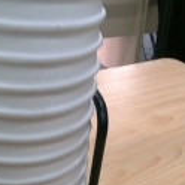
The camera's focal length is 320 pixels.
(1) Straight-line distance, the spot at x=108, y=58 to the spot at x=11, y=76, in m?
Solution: 2.226 meters
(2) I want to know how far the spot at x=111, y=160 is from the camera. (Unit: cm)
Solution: 35.1 centimeters
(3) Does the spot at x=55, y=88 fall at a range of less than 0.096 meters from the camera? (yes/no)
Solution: no
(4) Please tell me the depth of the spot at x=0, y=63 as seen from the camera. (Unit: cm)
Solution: 14.3 centimeters
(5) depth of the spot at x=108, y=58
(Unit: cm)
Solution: 235.4 centimeters
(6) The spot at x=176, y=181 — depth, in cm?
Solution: 32.5 centimeters
